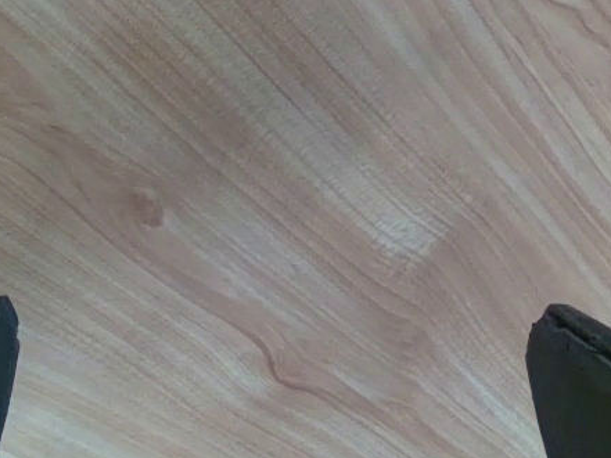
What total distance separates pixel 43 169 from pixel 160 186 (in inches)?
0.94

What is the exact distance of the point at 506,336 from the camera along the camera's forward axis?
248mm

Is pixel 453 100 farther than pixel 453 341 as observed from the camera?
No

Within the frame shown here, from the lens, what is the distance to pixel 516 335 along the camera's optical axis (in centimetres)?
25.0

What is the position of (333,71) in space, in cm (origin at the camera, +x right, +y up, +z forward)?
(0.6, 3.3, 18.6)

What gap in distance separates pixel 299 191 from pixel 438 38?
0.147 ft

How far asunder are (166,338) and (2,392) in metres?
0.057

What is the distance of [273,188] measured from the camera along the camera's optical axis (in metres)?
0.192

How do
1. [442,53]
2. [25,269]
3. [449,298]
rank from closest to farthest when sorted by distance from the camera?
[25,269] < [442,53] < [449,298]

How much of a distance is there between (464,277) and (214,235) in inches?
2.87

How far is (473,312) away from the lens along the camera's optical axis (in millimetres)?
238

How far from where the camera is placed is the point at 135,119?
6.72 inches

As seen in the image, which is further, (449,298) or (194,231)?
(449,298)

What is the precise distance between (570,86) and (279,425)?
110 millimetres

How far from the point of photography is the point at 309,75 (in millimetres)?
184

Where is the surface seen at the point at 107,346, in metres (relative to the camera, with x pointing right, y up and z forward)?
(-0.043, -0.025, 0.191)

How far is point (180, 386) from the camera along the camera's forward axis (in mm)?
204

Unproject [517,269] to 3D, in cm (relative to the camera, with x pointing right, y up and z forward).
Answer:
(5.6, -1.1, 23.8)

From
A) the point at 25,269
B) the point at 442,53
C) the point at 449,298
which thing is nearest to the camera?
the point at 25,269

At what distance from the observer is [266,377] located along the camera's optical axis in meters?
0.215

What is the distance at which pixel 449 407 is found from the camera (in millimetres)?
250

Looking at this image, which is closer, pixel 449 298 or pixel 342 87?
pixel 342 87
